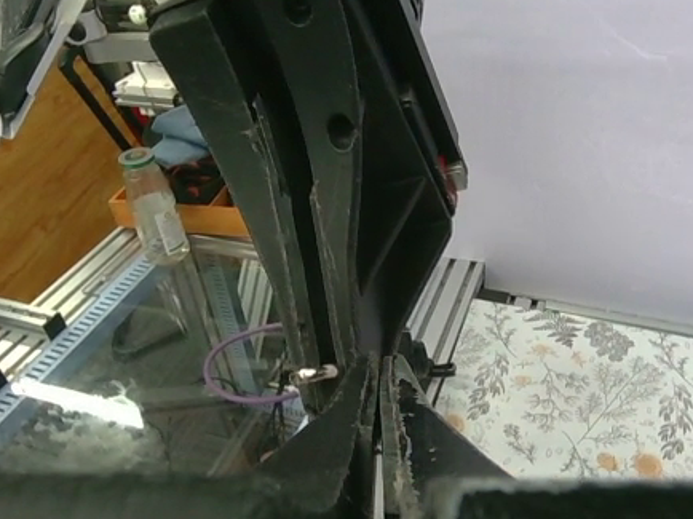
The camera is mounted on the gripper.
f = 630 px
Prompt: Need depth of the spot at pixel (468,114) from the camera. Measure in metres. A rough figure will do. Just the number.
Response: 0.76

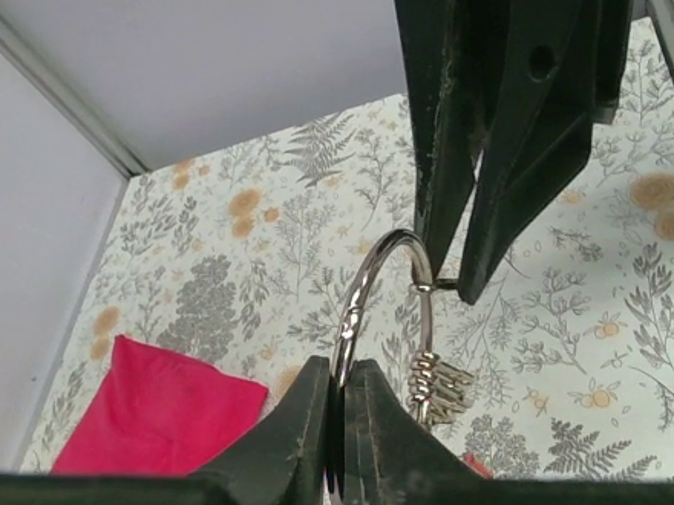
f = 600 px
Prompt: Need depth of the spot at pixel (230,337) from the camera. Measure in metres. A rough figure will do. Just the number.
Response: 0.61

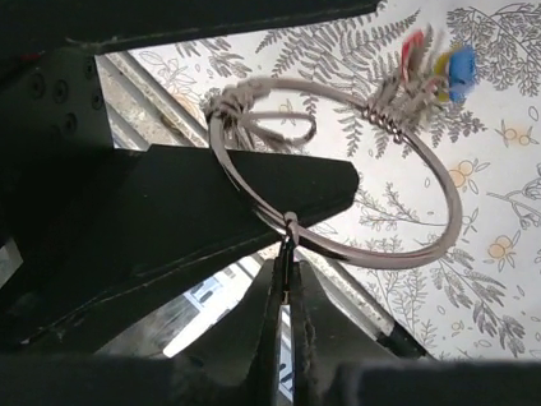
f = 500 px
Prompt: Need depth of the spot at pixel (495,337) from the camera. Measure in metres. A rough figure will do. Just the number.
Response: 0.35

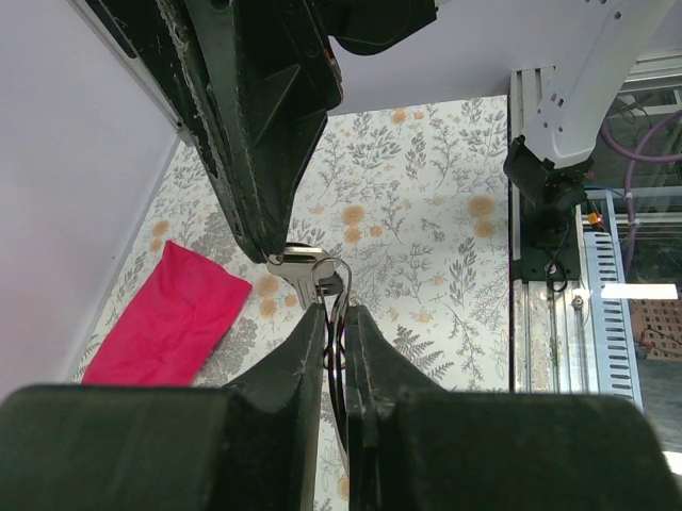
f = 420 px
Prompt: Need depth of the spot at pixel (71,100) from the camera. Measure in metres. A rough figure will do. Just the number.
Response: 0.74

